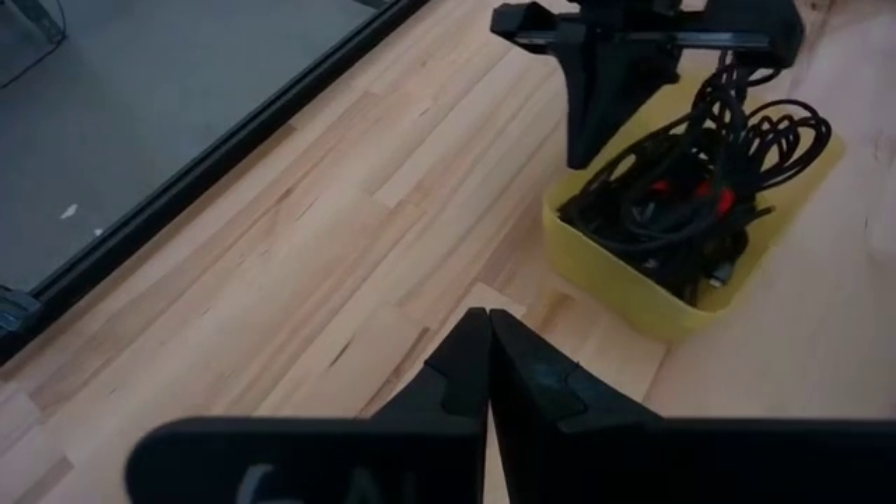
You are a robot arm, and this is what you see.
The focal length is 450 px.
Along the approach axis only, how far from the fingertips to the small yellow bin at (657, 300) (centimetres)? About 15.7 cm.
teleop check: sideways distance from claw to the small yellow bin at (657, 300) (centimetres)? 11.7 cm right.
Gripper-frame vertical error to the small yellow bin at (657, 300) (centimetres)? 6.5 cm down.
